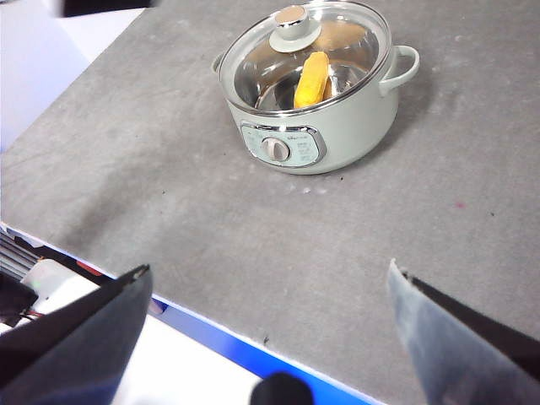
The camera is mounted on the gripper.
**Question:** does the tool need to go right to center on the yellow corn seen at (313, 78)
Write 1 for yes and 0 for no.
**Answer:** 1

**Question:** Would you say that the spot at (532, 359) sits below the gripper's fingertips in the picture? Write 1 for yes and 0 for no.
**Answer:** 1.

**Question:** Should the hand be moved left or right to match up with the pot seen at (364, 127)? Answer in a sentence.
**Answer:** Relative to the end effector, the pot seen at (364, 127) falls on the right.

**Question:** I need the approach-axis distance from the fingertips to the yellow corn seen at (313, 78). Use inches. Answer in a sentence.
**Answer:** Measured along the approach axis, the fingertips are short of the yellow corn seen at (313, 78) by 16.4 in.

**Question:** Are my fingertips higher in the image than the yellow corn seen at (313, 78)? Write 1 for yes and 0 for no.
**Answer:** 0.

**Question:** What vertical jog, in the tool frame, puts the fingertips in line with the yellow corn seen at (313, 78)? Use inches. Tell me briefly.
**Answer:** You'd move 1.6 in up.

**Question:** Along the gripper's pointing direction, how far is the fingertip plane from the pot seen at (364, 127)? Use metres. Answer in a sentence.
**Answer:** The gripper's remaining advance to be level with the pot seen at (364, 127) is 0.382 m.

